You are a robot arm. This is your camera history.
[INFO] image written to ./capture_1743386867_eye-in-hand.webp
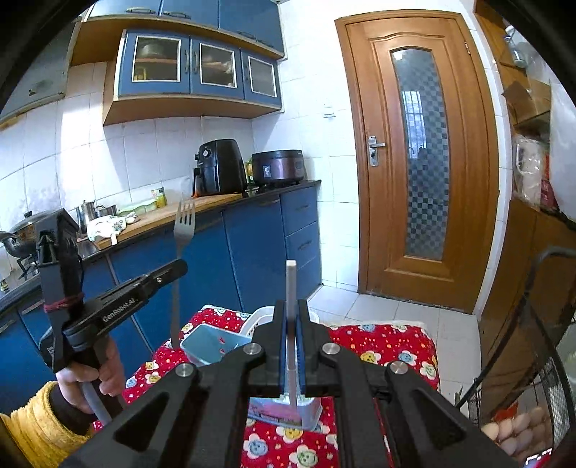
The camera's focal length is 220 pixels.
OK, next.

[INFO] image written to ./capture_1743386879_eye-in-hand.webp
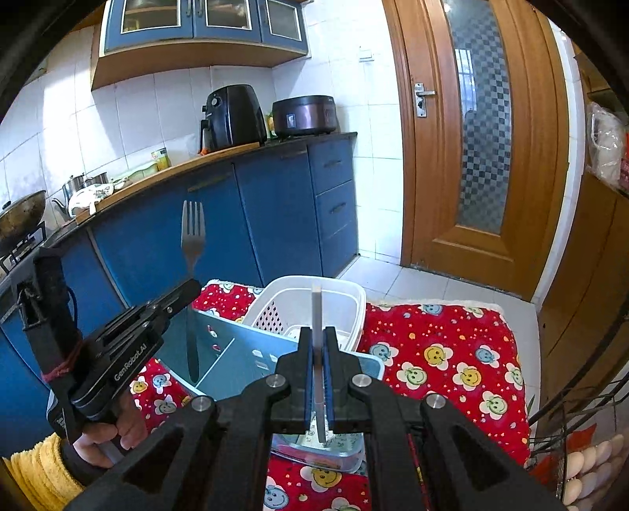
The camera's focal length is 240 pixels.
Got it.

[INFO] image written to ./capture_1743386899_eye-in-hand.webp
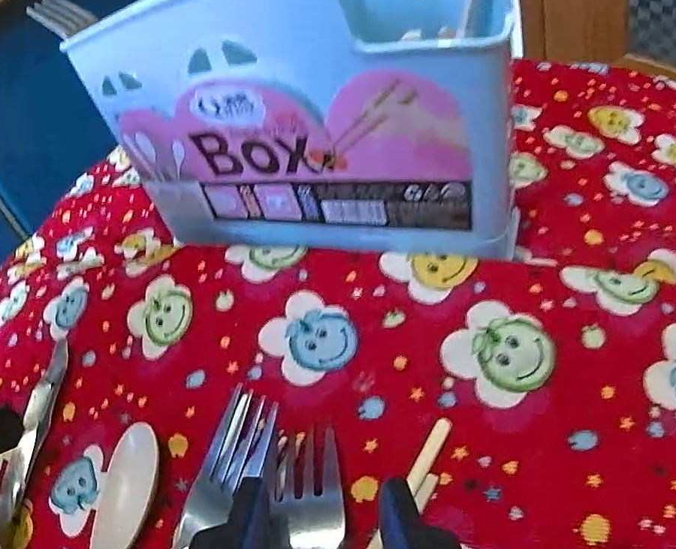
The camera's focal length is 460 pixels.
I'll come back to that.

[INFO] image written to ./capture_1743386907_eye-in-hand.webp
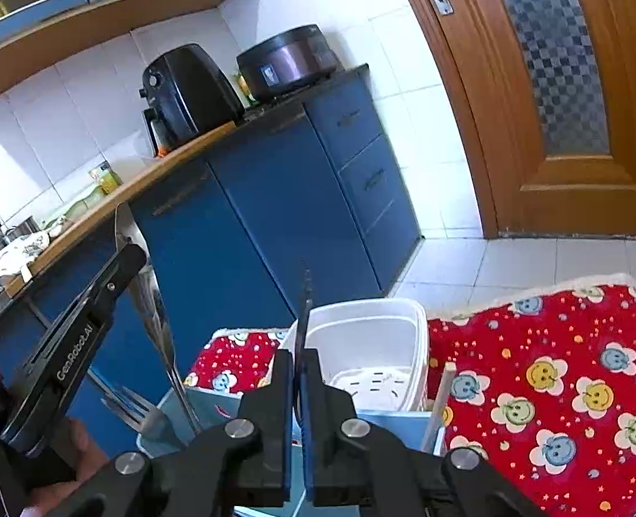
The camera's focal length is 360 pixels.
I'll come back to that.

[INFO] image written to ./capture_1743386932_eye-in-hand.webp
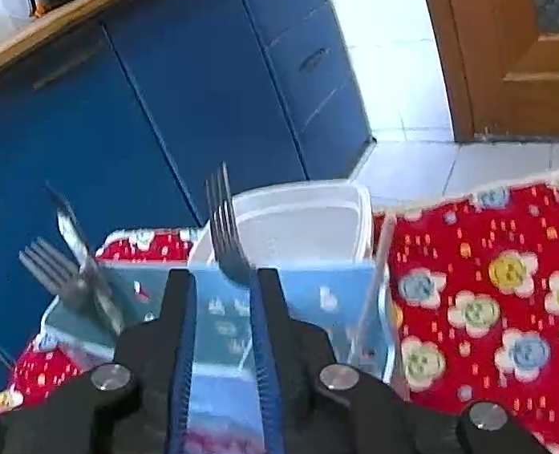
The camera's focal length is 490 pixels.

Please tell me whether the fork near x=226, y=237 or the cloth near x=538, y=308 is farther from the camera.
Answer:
the cloth
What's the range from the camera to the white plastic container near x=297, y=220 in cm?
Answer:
40.7 cm
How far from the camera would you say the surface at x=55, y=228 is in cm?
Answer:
72.5 cm
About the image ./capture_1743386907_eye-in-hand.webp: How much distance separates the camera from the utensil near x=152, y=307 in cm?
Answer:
21.5 cm
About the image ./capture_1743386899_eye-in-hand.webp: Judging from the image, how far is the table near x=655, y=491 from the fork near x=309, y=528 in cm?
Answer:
10.9 cm
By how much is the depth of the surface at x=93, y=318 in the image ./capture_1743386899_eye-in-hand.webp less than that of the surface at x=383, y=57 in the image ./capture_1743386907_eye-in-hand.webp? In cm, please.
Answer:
90.3 cm
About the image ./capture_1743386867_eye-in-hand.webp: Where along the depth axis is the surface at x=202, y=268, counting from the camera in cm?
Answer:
79.2 cm
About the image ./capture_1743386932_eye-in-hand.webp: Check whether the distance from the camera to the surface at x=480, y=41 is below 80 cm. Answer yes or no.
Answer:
no
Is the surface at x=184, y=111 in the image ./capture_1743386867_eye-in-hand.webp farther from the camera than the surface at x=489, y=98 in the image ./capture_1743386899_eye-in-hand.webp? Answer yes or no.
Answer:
yes
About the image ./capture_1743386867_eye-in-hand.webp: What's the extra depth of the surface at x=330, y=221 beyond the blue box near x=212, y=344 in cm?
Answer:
116.0 cm
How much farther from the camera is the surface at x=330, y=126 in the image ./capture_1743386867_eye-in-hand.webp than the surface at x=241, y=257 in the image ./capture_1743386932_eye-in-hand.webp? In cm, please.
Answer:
95.7 cm
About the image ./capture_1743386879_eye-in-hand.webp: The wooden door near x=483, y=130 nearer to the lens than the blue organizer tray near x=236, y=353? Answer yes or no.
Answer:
no
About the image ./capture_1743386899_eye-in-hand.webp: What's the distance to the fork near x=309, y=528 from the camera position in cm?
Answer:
11.6 cm
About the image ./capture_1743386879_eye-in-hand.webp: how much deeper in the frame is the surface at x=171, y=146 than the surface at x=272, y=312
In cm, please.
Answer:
54.2 cm
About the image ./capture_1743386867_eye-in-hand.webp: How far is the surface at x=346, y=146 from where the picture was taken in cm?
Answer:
121.2 cm
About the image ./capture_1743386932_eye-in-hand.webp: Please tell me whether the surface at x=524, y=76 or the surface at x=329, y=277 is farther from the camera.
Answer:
the surface at x=524, y=76
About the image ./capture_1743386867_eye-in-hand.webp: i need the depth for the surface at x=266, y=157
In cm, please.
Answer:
118.3 cm
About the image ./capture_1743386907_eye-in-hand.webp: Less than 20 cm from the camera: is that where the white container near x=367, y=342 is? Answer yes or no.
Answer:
no
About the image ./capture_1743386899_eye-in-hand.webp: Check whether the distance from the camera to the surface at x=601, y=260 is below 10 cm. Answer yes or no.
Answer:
no
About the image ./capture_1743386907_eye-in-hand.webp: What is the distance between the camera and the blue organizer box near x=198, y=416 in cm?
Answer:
23.6 cm
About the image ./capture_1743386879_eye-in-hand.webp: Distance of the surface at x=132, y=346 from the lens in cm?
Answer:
11.5 cm
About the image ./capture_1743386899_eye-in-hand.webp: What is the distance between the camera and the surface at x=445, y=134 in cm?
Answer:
15.3 cm
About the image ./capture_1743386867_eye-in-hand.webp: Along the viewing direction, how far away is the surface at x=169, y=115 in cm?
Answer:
93.7 cm
